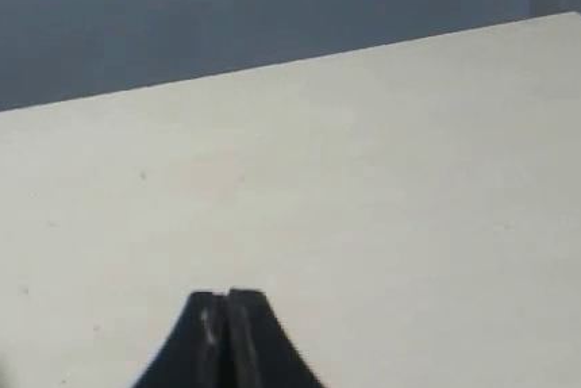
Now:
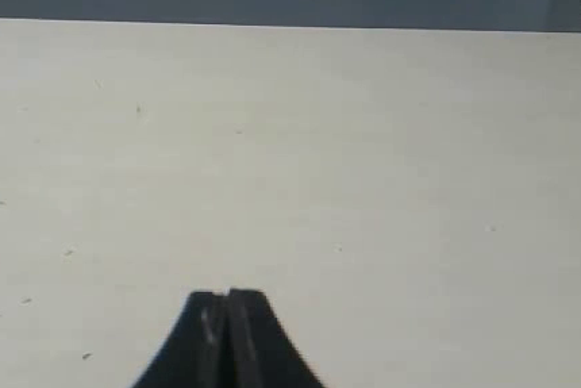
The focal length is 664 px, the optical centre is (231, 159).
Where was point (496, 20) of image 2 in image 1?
[478, 17]
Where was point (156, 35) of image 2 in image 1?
[148, 99]
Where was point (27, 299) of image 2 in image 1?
[61, 381]
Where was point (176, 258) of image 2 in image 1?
hidden
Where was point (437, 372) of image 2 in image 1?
[470, 381]
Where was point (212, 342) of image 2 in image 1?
on the gripper
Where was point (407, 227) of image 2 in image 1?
[418, 240]
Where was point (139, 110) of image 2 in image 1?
[143, 174]
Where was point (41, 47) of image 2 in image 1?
[41, 132]
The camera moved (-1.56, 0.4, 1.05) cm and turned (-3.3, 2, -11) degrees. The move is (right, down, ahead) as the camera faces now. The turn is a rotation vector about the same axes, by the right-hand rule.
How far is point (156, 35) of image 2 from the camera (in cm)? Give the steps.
Same point in image 1: (148, 99)
Lens distortion: small
Without the rotation = (148, 99) rotated by (3.3, -2, 11) degrees = (141, 43)
Parallax in x = 141 − 156 = -15 px
Pixels from centre = 141 − 231 = -90 px
Depth = (focal length × move right − pixels from centre × move ahead) / parallax = (664 × (-1.56) − (-90) × 1.05) / (-15) = (-1035.84 − (-94.5)) / (-15) = -941.34 / (-15) = 62.8 cm
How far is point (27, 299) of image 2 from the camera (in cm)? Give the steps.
Same point in image 1: (61, 381)
Lens distortion: small
Without the rotation = (61, 381) rotated by (3.3, -2, 11) degrees = (4, 303)
Parallax in x = 4 − 27 = -23 px
Pixels from centre = 4 − 231 = -227 px
Depth = (focal length × move right − pixels from centre × move ahead) / parallax = (664 × (-1.56) − (-227) × 1.05) / (-23) = (-1035.84 − (-238.35)) / (-23) = -797.49 / (-23) = 34.7 cm
